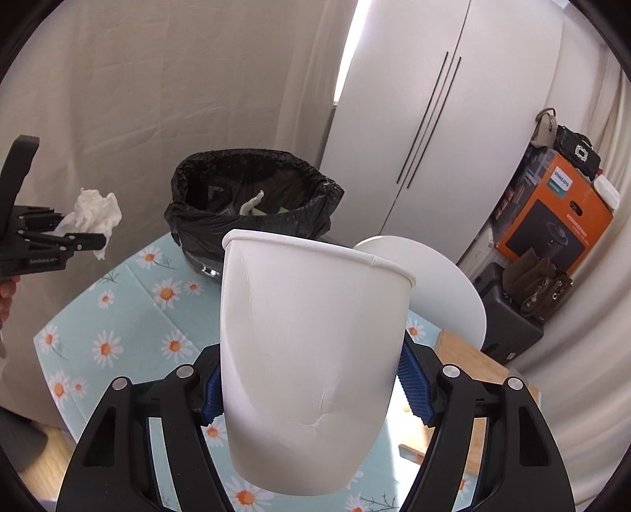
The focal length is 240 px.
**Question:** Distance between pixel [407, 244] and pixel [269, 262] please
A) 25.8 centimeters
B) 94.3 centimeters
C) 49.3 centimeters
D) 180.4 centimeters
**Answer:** C

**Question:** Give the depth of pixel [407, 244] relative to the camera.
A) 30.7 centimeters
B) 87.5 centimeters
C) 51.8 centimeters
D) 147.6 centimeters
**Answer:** C

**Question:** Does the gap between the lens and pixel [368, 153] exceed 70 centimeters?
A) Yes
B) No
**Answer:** A

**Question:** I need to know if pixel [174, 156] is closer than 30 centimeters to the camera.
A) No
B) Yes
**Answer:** A

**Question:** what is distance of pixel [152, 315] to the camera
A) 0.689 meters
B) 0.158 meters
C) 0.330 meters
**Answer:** C

